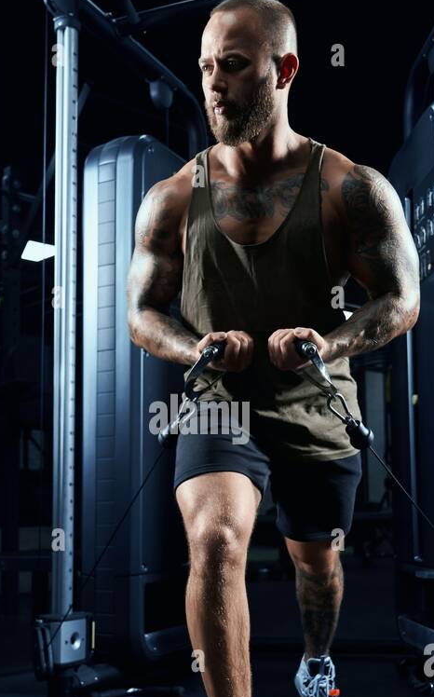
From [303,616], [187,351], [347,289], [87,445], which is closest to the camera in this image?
[187,351]

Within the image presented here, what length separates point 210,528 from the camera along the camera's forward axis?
4.51 ft

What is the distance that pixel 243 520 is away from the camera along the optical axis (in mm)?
1398

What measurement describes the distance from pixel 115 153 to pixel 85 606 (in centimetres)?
134

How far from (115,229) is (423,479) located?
3.88 feet

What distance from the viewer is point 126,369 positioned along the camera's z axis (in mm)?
2340

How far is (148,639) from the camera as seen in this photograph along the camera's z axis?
221cm

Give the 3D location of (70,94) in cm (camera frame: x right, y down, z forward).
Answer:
(-39, -67, 227)

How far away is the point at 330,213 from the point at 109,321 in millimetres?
997

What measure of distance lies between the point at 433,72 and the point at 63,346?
149 cm

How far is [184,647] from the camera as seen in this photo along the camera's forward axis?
2365 mm

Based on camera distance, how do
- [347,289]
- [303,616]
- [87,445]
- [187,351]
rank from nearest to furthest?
1. [187,351]
2. [303,616]
3. [87,445]
4. [347,289]

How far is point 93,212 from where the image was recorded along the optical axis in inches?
98.1

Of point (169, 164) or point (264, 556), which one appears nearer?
point (169, 164)

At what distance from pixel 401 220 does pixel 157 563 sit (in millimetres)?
1238

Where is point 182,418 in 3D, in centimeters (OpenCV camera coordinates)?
(-7, 13, 150)

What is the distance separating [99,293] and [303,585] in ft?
3.48

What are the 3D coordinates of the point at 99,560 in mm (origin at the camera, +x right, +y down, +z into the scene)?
(-335, 599, 2232)

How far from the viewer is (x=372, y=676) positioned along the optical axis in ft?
8.39

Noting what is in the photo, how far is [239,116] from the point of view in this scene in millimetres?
1521

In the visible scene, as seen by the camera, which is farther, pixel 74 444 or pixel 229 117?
pixel 74 444

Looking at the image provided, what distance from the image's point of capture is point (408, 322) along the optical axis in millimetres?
1528
